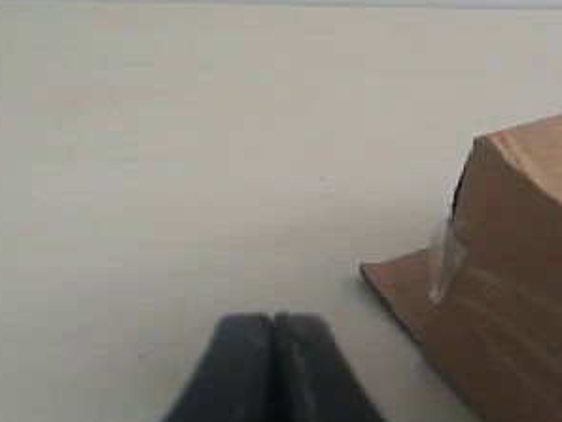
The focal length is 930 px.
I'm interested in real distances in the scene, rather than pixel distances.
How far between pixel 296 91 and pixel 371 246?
15.9 centimetres

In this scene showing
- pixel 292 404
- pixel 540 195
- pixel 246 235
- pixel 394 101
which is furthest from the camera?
pixel 394 101

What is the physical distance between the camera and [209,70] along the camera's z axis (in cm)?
59.3

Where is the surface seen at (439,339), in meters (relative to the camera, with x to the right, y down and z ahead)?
(0.062, 0.050, 0.372)

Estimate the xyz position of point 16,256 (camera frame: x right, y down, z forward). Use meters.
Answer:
(-0.121, 0.021, 0.429)

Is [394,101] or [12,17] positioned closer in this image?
[394,101]

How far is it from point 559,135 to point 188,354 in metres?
0.17

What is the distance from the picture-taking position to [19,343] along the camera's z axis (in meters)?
0.39

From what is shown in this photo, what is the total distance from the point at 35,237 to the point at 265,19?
288 millimetres

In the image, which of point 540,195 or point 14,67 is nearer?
point 540,195

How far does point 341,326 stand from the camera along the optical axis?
0.40 m

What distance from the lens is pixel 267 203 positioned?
0.47 m

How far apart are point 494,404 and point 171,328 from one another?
0.13 meters

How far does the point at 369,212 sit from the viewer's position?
47.3 cm

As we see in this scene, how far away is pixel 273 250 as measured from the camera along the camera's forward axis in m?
0.44

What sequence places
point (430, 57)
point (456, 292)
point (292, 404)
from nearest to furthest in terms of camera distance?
point (292, 404) → point (456, 292) → point (430, 57)

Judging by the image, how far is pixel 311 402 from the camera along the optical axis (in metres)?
0.09

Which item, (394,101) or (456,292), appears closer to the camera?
(456,292)

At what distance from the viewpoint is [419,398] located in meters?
0.37

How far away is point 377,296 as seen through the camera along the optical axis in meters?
0.42

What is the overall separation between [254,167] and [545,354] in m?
0.22

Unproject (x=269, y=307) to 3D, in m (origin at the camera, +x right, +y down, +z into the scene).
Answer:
(-0.005, 0.042, 0.409)

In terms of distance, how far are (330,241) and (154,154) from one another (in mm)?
118
